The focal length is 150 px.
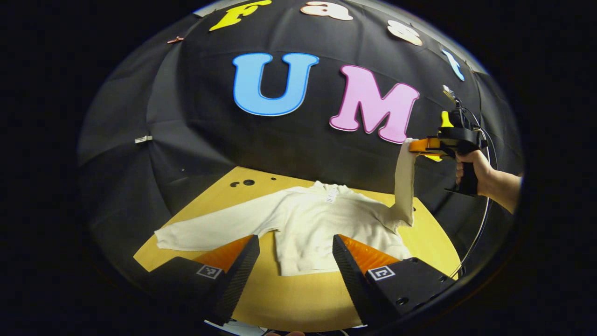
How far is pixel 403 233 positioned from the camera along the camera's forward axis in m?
0.429

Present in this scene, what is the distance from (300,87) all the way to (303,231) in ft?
1.839

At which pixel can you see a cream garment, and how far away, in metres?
(317, 228), 0.445 metres

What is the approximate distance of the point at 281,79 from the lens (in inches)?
17.63

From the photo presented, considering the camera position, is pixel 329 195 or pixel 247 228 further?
pixel 329 195

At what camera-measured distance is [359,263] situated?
8.6cm

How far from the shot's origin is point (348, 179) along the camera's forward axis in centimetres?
69.6

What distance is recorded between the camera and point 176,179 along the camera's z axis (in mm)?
612

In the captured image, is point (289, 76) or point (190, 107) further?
point (190, 107)

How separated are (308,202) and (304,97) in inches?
18.24

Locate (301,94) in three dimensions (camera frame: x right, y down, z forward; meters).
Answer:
(0.014, -0.320, 0.478)

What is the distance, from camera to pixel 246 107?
51.3 centimetres

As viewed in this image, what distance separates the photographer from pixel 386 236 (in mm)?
398

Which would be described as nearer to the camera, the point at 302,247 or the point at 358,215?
the point at 302,247

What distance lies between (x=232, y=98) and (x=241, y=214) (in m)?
0.514

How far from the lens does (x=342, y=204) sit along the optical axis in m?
0.608

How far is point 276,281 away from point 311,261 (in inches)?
4.29

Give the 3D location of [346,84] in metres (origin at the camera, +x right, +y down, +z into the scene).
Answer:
(0.176, -0.363, 0.438)
